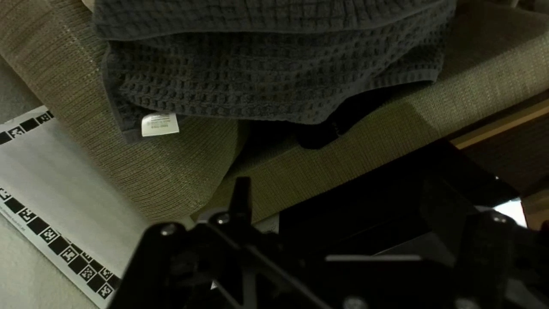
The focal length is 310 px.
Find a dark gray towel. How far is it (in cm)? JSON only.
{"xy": [257, 81], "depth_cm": 33.4}
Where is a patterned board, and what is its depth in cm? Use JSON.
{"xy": [64, 180], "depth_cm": 43.2}
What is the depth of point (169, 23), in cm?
32.6
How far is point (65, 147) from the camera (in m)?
0.46
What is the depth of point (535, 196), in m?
1.29
